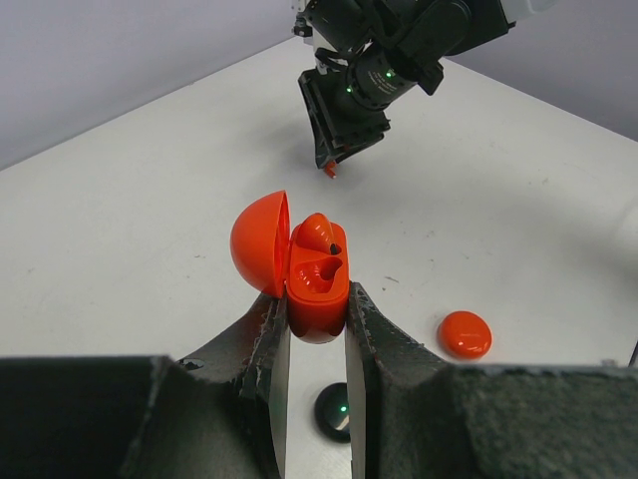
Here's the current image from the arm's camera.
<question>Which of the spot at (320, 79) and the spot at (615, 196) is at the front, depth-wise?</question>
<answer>The spot at (320, 79)</answer>
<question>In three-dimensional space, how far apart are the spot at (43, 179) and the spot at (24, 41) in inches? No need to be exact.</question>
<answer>6 in</answer>
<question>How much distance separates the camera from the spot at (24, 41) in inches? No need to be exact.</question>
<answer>18 in</answer>
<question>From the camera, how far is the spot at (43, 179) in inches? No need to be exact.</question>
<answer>19 in</answer>
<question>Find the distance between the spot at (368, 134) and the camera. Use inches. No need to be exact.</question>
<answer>18 in</answer>
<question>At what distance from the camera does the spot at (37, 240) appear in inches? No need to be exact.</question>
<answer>17 in</answer>
